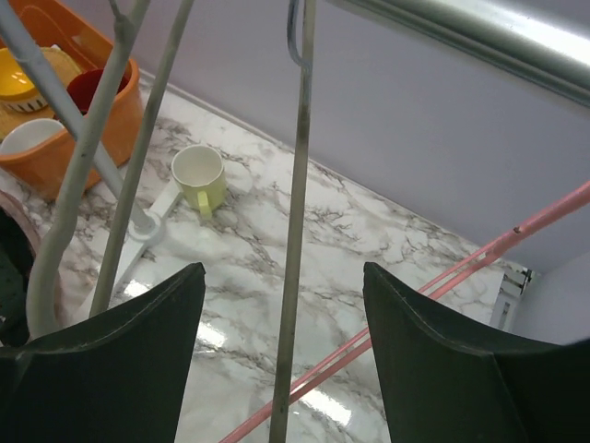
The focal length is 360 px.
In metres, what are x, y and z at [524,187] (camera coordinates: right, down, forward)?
(0.343, -0.054, 0.543)

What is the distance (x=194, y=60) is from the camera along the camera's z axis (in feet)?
2.306

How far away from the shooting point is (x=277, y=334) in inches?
23.13

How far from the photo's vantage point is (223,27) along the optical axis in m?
0.596

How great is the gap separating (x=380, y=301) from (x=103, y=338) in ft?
0.259

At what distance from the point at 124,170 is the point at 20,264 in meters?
0.239

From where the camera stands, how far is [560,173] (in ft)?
1.616

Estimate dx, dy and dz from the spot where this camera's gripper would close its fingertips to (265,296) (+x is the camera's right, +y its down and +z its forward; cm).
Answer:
(-4.9, 10.4, 46.5)

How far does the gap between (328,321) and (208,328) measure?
0.644 ft

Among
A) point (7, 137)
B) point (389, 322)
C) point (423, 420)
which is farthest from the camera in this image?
point (7, 137)

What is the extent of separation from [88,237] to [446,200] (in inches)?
25.26

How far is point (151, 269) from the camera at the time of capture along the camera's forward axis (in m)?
0.619

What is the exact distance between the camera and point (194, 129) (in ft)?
2.484

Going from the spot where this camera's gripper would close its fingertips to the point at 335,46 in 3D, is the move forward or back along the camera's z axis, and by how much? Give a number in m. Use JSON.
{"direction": "forward", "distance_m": 0.367}

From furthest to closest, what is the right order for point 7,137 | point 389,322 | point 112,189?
point 7,137 > point 112,189 > point 389,322

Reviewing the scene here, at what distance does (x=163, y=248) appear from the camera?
0.637 metres

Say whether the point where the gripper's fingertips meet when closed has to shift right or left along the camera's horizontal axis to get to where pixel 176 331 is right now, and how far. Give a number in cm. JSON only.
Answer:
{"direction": "left", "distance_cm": 3.2}

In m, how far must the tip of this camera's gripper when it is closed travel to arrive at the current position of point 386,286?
0.050

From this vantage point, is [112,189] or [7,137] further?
[7,137]

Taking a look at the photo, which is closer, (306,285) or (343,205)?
(306,285)

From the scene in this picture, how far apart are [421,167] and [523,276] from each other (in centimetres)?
30.0

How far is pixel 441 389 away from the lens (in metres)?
0.069

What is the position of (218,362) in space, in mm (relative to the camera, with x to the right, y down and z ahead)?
(-122, 216, 563)

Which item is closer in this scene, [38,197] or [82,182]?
[82,182]

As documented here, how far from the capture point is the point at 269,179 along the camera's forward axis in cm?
71.7

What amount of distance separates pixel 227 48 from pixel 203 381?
554 millimetres

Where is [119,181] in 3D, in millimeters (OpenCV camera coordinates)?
(-243, -57, 491)
